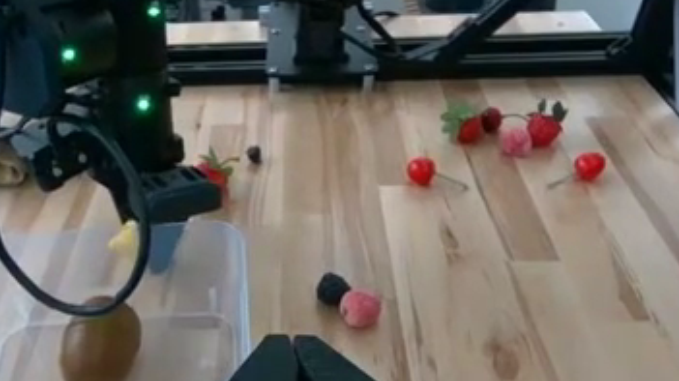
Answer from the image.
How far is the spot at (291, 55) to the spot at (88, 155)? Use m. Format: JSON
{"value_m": 0.430}

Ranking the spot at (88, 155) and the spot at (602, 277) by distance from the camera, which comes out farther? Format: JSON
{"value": "spot at (602, 277)"}

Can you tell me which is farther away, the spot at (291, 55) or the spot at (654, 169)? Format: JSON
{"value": "spot at (291, 55)"}

